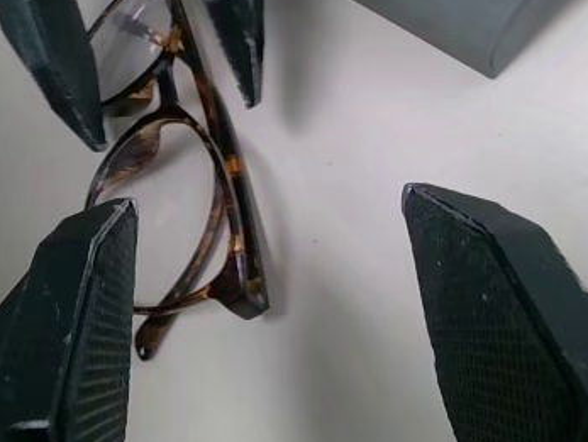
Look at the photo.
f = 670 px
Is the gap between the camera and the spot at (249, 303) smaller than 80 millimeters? no
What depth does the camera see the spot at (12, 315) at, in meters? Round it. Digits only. 0.07
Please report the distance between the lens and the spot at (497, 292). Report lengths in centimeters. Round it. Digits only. 8
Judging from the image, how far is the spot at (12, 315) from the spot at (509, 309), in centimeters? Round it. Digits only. 5
